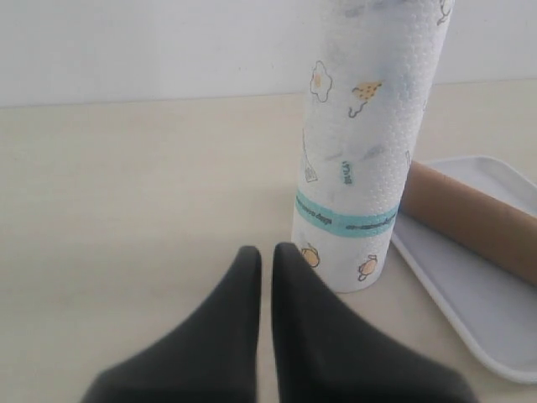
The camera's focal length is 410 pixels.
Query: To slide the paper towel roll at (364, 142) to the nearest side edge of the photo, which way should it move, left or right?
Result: right
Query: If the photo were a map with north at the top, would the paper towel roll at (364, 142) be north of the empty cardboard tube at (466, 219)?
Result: yes
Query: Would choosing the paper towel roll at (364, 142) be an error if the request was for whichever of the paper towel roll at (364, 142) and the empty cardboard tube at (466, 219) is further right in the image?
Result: yes
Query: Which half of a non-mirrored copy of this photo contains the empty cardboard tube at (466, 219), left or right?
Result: right
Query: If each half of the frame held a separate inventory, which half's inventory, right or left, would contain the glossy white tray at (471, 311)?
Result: right
